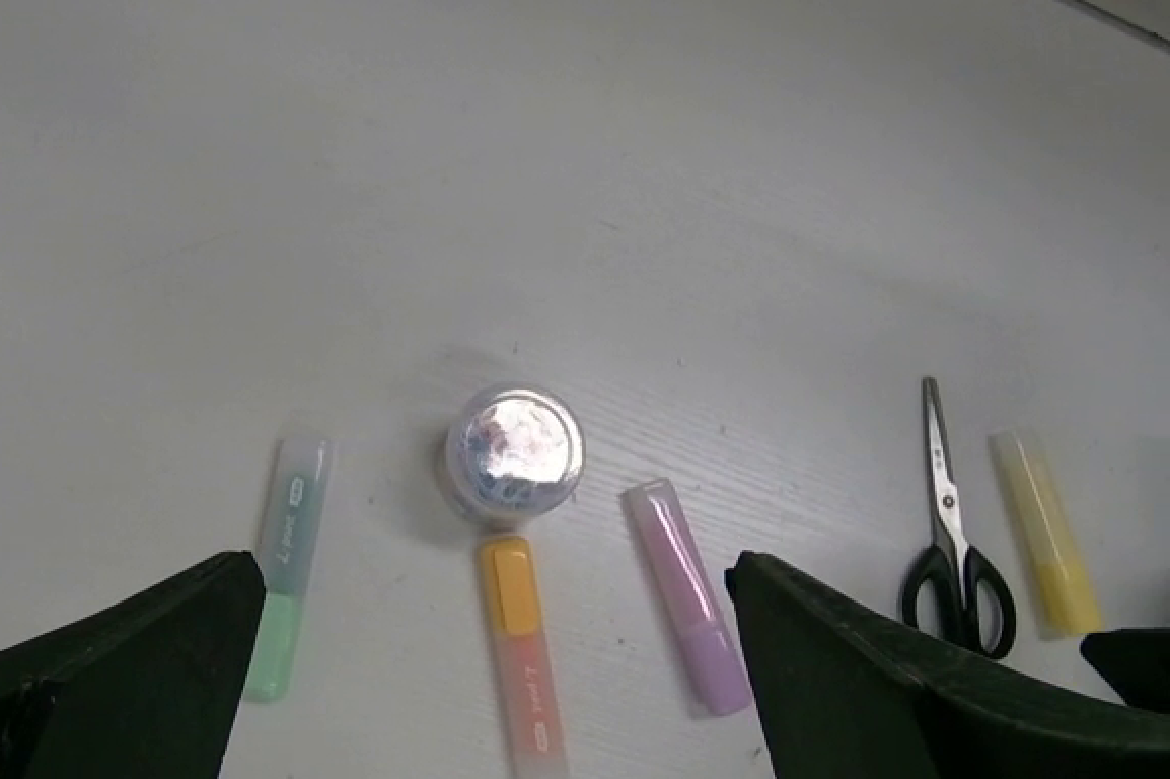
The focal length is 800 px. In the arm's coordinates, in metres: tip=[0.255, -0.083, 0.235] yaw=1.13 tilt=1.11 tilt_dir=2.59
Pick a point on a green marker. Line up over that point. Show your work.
Green marker: at (288, 532)
Where the gripper would land: (413, 615)
Error right in the image: about -0.056 m
Error up in the image: about 0.036 m
Image right, in the arm's axes = (cos(yaw), sin(yaw)) = (cos(1.13), sin(1.13)) = (0.427, 0.904)
Image up, in the arm's axes = (-sin(yaw), cos(yaw)) = (-0.904, 0.427)
Move = error right * image right + error up * image up = -0.056 * (0.427, 0.904) + 0.036 * (-0.904, 0.427) = (-0.056, -0.035) m
New position = tip + move = (0.255, -0.083) + (-0.056, -0.035) = (0.199, -0.118) m
Distance to move = sqrt((-0.056)^2 + (-0.035)^2) = 0.066 m
Already lined up (within 0.02 m)? 0.066 >= 0.02, so no
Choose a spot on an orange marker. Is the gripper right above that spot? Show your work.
Orange marker: at (509, 583)
Where the gripper would land: (413, 615)
Error right in the image: about 0.043 m
Error up in the image: about 0.014 m
Image right, in the arm's axes = (cos(yaw), sin(yaw)) = (cos(1.13), sin(1.13)) = (0.427, 0.904)
Image up, in the arm's axes = (-sin(yaw), cos(yaw)) = (-0.904, 0.427)
Move = error right * image right + error up * image up = 0.043 * (0.427, 0.904) + 0.014 * (-0.904, 0.427) = (0.006, 0.045) m
New position = tip + move = (0.255, -0.083) + (0.006, 0.045) = (0.261, -0.038) m
Distance to move = sqrt(0.006^2 + 0.045^2) = 0.045 m
Lined up (within 0.02 m)? 0.045 >= 0.02, so no
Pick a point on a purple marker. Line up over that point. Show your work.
Purple marker: at (712, 662)
Where the gripper would land: (413, 615)
Error right in the image: about 0.141 m
Error up in the image: about -0.023 m
Image right, in the arm's axes = (cos(yaw), sin(yaw)) = (cos(1.13), sin(1.13)) = (0.427, 0.904)
Image up, in the arm's axes = (-sin(yaw), cos(yaw)) = (-0.904, 0.427)
Move = error right * image right + error up * image up = 0.141 * (0.427, 0.904) + (-0.023) * (-0.904, 0.427) = (0.081, 0.118) m
New position = tip + move = (0.255, -0.083) + (0.081, 0.118) = (0.336, 0.035) m
Distance to move = sqrt(0.081^2 + 0.118^2) = 0.143 m
Already lined up (within 0.02 m)? 0.143 >= 0.02, so no
